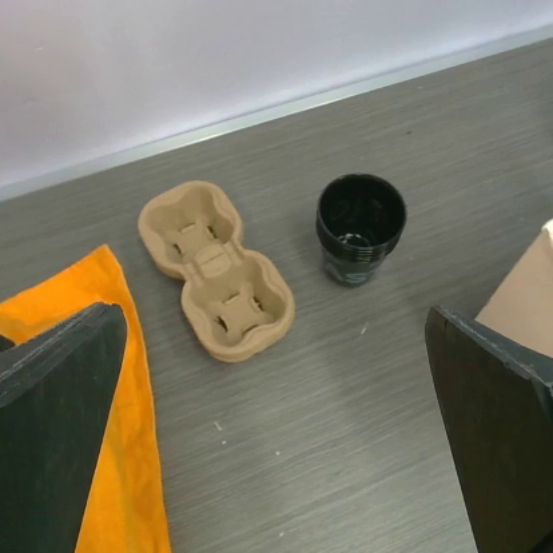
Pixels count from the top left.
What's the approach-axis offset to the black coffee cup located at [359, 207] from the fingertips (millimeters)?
About 321 millimetres

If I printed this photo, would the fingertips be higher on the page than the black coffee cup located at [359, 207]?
No

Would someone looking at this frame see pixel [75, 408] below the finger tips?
Yes

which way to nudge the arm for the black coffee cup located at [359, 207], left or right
Right

